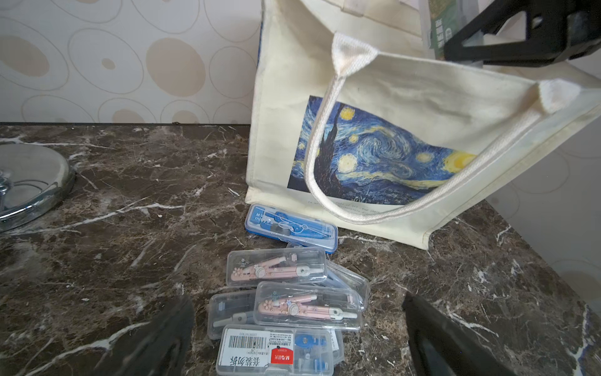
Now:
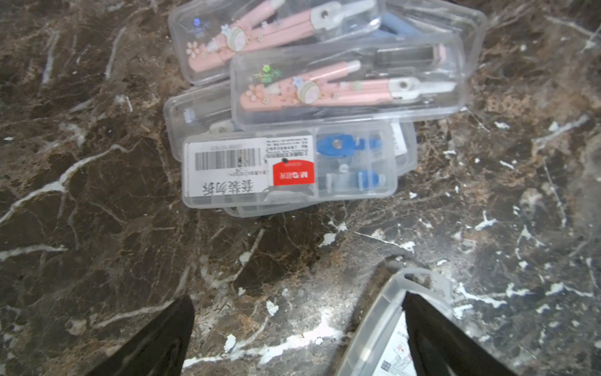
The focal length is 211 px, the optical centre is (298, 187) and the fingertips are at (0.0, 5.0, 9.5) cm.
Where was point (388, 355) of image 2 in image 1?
out of view
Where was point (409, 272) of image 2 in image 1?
out of view
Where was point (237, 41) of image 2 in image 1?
[260, 273]
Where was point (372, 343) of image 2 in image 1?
out of view
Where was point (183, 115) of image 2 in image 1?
[218, 305]
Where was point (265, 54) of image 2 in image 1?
[274, 284]
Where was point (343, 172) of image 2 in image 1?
[307, 358]
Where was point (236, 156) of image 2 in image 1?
[252, 341]
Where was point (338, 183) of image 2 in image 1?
[304, 365]
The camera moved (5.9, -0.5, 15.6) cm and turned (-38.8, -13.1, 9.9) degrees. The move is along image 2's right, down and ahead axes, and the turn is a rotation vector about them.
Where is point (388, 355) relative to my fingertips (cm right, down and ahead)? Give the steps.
In image 1: out of view, so can't triangulate
Depth ≈ 13.2 cm
Right of the camera ≈ 5.6 cm
Down from the camera ≈ 9.9 cm
From the fingertips = (right, down, depth) - fingertips = (5.6, 9.9, 13.2) - (0.0, 5.0, 9.5) = (5.6, 4.9, 3.7) cm
Would closing now pinch that exact spot? no
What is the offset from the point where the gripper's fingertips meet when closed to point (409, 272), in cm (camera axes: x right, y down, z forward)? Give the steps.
In image 1: out of view, so can't triangulate
Depth ≈ 14.4 cm
Right of the camera ≈ 7.6 cm
Down from the camera ≈ 5.4 cm
From the fingertips = (right, down, depth) - fingertips = (7.6, 5.4, 14.4) - (0.0, 5.0, 9.5) = (7.6, 0.4, 4.9) cm
Would closing now pinch that exact spot? no
